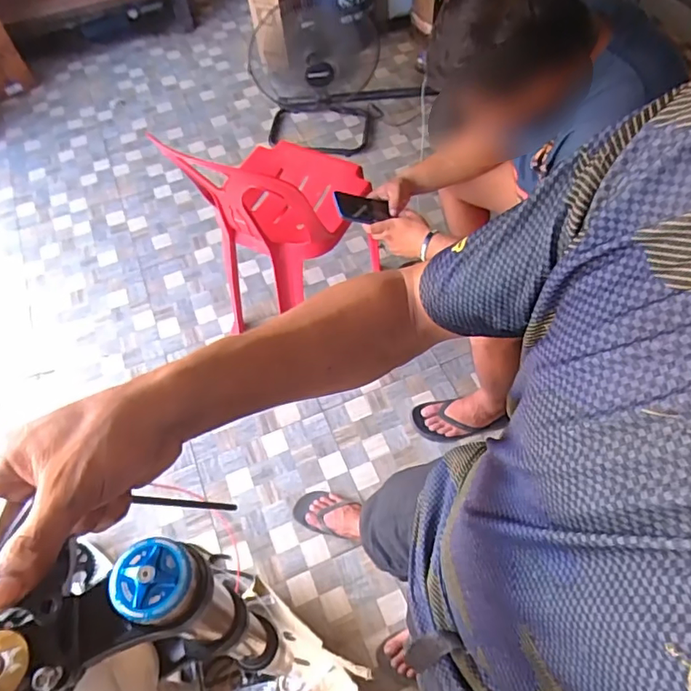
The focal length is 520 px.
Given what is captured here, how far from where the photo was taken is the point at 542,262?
0.314 m

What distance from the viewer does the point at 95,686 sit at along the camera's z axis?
291 millimetres

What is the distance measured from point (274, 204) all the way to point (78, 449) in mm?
1209

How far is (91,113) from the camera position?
242.2 centimetres

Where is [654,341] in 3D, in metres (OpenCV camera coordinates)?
(0.131, -0.002, 0.219)

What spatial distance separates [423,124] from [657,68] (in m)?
1.457

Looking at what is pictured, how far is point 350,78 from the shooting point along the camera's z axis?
2.363m

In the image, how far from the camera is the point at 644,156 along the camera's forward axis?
25.5 centimetres

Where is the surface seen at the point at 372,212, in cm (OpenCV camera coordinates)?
(6.4, -31.1, 121.4)

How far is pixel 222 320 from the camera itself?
5.843ft

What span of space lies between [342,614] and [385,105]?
6.482ft

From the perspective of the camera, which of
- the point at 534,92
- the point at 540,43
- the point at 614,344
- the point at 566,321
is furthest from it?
the point at 534,92

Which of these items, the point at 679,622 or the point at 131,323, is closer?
the point at 679,622

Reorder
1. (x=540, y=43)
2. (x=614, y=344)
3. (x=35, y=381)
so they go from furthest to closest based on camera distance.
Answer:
(x=35, y=381) > (x=540, y=43) > (x=614, y=344)

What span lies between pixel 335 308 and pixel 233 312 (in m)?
1.411

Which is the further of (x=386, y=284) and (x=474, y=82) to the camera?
(x=474, y=82)

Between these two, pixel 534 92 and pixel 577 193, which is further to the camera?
pixel 534 92

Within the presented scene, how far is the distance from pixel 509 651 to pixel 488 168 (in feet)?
3.774

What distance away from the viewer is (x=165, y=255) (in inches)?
76.12

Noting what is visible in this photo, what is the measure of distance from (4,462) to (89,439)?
0.049 metres

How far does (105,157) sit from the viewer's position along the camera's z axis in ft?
7.295

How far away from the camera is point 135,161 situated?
221.2 cm

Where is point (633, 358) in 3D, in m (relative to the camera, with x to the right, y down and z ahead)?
(0.128, 0.006, 0.230)
